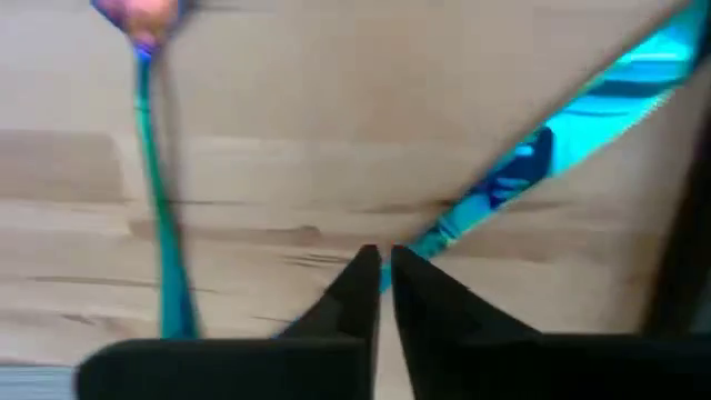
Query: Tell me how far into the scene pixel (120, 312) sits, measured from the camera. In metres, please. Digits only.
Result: 0.162
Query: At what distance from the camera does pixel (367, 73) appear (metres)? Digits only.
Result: 0.120
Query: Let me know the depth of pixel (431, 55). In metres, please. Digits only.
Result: 0.116
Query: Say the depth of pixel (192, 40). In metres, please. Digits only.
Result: 0.123
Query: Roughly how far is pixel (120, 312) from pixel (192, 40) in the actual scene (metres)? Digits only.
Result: 0.123
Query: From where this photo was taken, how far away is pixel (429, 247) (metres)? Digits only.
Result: 0.136
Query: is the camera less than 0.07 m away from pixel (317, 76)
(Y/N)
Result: N.
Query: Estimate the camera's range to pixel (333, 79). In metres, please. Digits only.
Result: 0.122
